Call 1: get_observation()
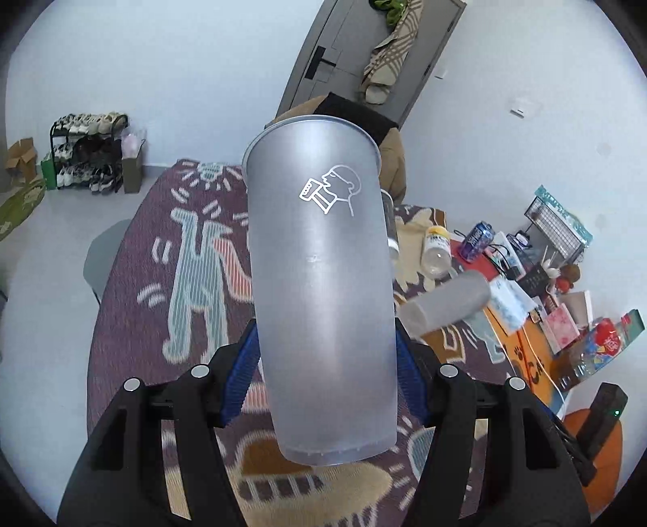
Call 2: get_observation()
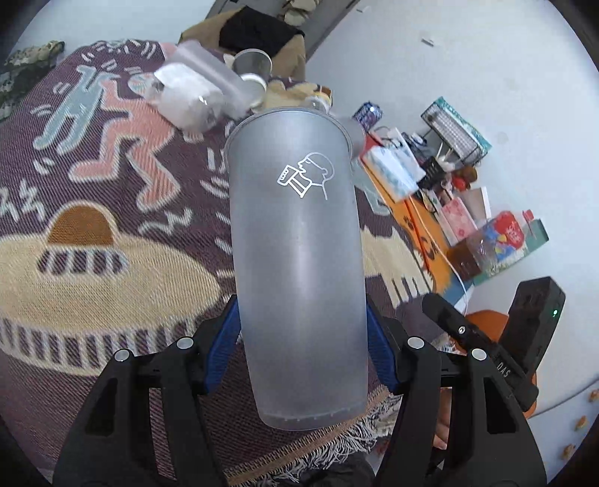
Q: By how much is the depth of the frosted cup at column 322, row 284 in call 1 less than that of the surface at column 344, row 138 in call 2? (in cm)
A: 2.8 cm
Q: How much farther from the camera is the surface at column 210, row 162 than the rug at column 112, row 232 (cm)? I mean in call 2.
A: 10.2 cm
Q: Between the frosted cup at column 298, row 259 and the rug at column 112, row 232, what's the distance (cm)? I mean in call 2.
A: 15.8 cm
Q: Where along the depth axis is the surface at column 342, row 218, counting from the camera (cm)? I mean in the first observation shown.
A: 10.0 cm
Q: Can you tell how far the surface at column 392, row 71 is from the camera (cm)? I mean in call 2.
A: 94.8 cm
